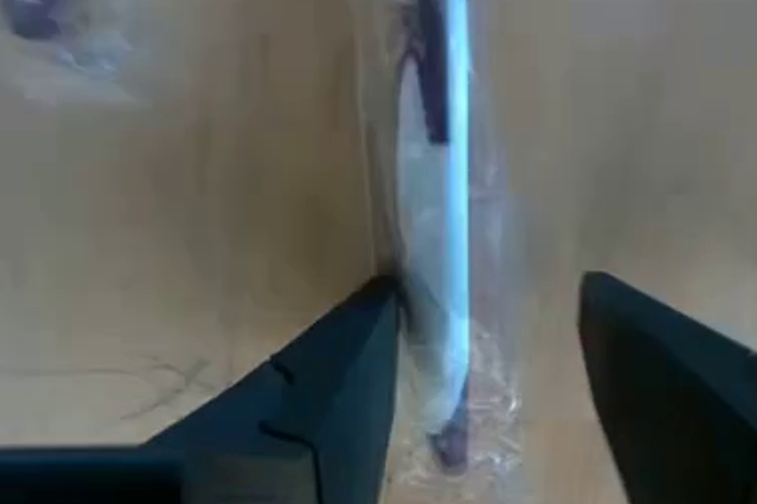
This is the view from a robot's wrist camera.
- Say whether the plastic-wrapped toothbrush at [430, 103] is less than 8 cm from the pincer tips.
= Yes
